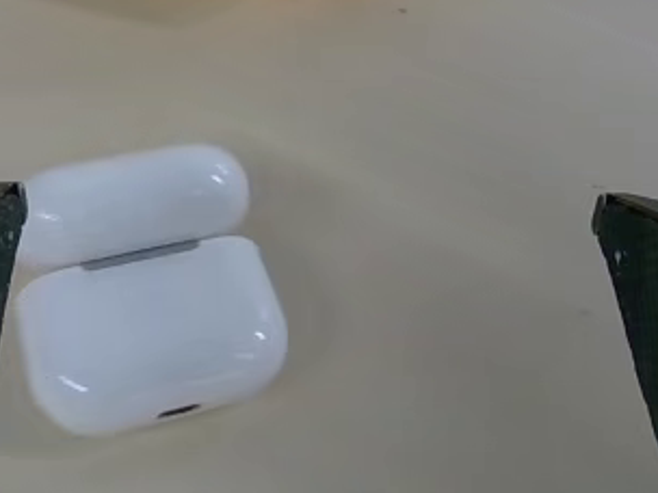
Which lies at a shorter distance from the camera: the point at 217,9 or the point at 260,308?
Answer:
That's the point at 260,308.
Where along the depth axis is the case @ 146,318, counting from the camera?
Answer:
Approximately 16.9cm.
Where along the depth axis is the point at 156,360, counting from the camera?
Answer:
Close to 16.4cm.
